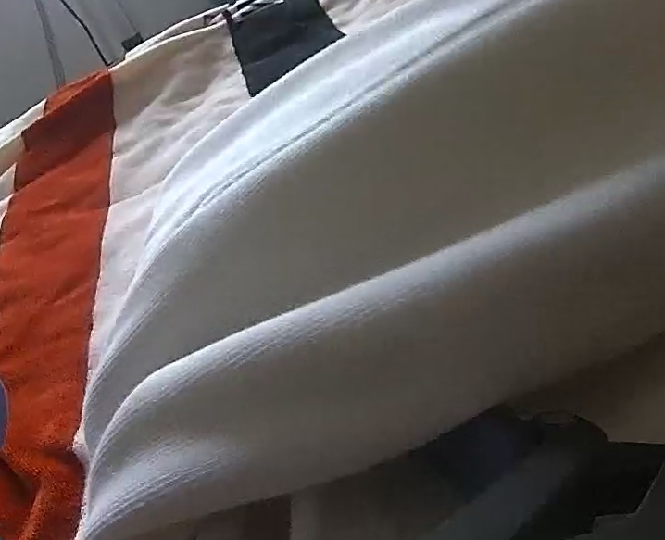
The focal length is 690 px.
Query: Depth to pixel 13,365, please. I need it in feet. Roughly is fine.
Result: 1ft
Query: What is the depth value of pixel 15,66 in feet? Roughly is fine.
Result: 5ft
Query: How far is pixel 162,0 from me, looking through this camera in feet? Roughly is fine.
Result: 5ft
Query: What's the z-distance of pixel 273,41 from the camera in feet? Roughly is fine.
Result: 2ft
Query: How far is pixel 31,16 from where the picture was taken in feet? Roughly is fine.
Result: 5ft
